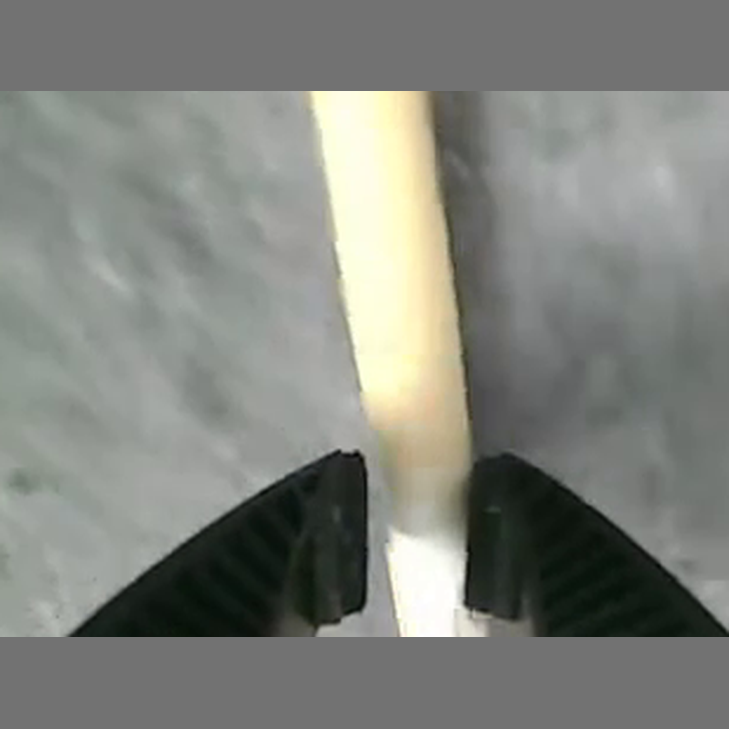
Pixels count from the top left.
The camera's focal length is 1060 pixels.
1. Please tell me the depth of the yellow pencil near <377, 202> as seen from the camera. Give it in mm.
~105 mm
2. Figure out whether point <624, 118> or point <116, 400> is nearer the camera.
Point <624, 118>
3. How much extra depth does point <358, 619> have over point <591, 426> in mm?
~28 mm
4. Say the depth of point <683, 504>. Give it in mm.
~127 mm
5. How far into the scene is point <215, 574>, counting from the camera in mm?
~107 mm
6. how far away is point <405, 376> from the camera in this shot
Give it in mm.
~117 mm
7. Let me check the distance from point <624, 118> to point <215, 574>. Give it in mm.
~60 mm
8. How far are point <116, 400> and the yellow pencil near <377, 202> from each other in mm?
~49 mm
